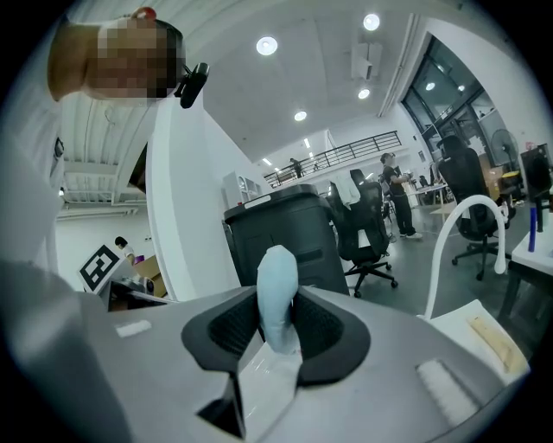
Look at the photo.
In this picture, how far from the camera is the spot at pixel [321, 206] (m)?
~0.615 m

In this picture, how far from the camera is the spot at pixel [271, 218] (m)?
~0.608 m

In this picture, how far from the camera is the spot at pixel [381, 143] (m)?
~4.164 m

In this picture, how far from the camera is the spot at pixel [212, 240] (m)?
~0.543 m

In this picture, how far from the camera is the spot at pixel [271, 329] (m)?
~0.085 m

